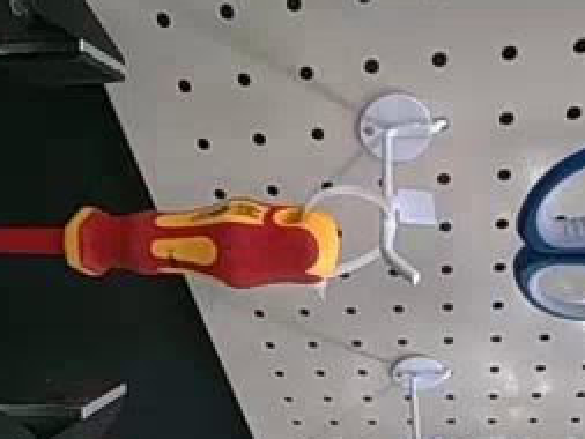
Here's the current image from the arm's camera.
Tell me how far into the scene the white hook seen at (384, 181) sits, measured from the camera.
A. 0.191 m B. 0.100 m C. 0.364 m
A
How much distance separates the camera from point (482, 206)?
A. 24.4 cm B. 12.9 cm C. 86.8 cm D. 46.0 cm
A
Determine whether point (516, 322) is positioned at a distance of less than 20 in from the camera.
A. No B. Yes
B
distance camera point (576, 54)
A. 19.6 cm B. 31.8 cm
A
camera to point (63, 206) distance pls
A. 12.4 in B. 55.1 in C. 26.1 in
A
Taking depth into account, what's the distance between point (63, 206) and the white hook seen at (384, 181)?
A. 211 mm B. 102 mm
A
